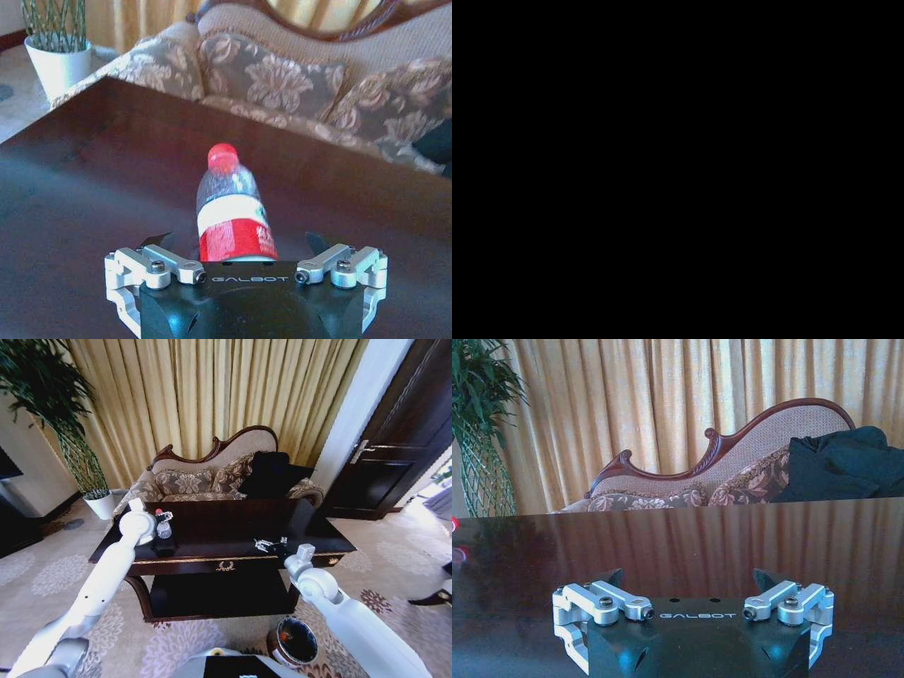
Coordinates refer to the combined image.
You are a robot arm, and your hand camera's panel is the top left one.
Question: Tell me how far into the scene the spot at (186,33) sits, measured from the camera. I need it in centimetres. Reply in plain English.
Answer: In camera coordinates, the spot at (186,33) has a depth of 135.8 centimetres.

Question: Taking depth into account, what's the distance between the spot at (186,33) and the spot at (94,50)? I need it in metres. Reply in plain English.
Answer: The spot at (186,33) and the spot at (94,50) are 1.304 metres apart.

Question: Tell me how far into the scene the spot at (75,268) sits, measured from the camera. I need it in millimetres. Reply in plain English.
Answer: Seen from the camera, the spot at (75,268) lies at a depth of 229 millimetres.

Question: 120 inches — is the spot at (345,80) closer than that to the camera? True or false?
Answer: True.

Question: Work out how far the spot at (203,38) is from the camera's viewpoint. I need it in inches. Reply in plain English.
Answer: The spot at (203,38) lies at roughly 50.3 inches from the camera.

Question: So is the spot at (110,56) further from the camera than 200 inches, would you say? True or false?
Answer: False.

